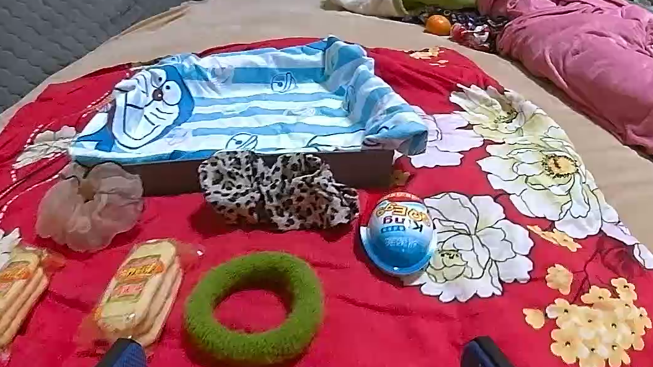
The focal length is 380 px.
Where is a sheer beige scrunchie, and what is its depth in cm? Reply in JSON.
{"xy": [90, 204], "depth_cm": 26.7}
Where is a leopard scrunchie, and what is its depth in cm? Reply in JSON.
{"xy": [276, 191], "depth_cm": 26.7}
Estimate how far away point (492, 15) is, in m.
0.704
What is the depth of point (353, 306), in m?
0.227
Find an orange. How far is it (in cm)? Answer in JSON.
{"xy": [438, 24], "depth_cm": 81.0}
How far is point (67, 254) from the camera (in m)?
0.267
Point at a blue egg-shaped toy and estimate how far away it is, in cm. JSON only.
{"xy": [397, 235], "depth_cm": 23.3}
